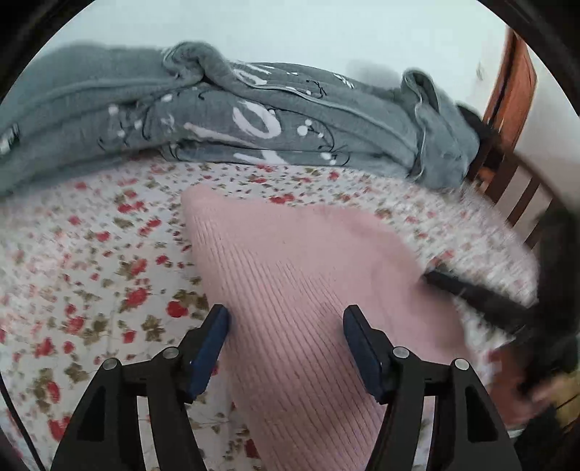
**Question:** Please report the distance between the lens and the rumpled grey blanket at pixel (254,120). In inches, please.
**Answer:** 13.4

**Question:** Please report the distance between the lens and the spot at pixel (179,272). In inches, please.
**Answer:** 8.0

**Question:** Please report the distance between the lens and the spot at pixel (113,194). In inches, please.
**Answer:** 10.4

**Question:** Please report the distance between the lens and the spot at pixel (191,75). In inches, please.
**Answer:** 11.4

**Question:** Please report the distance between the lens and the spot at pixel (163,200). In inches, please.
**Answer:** 11.0

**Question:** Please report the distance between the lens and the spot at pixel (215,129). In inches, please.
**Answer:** 12.7

